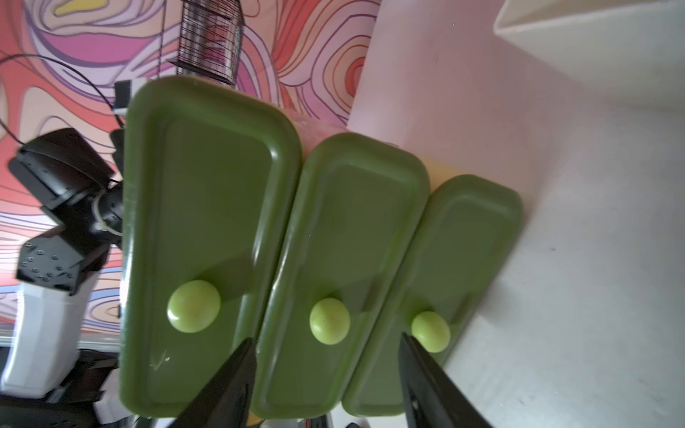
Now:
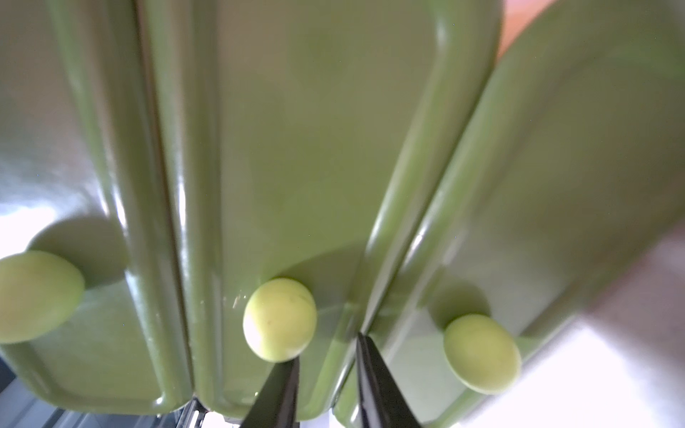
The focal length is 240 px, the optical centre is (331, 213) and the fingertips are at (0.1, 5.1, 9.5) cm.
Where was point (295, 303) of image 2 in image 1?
[336, 308]
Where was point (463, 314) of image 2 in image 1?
[423, 310]
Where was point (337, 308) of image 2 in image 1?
[357, 316]
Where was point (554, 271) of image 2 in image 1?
[459, 286]
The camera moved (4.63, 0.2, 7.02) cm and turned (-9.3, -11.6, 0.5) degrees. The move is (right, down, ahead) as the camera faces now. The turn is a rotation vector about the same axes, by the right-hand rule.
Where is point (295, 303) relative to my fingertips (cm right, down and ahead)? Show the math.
Same point in image 1: (336, 308)
Lens distortion: small
With the camera's turn undone = (336, 308) rotated by (9.3, 11.6, -0.5) degrees = (385, 267)
Shift in x = 385 - 295 = 90 px
Pixels from centre = 385 - 331 = 54 px
Depth = (focal length * move right - pixels from centre * move ahead) / shift = (240 * 4.63 - 54 * 7.02) / 90 = (1111.2 - 379.08) / 90 = 732.12 / 90 = 8.1 cm
Right of the camera ≈ -1.2 cm
Down from the camera ≈ 2.8 cm
Offset = (right, down, depth) - fingertips = (-1.2, 2.8, 8.1) - (0.1, 5.1, 9.5) = (-1.3, -2.3, -1.4) cm
If I closed now, would that point be between the fingertips? no
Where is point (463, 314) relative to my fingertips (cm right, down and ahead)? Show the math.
Same point in image 1: (423, 310)
Lens distortion: small, but non-square pixels can throw off triangulation
Depth ≈ 9.5 cm
Right of the camera ≈ 5.3 cm
Down from the camera ≈ 3.7 cm
Offset = (right, down, depth) - fingertips = (5.3, 3.7, 9.5) - (0.1, 5.1, 9.5) = (5.2, -1.4, 0.0) cm
If I closed now, would that point be between the fingertips? no
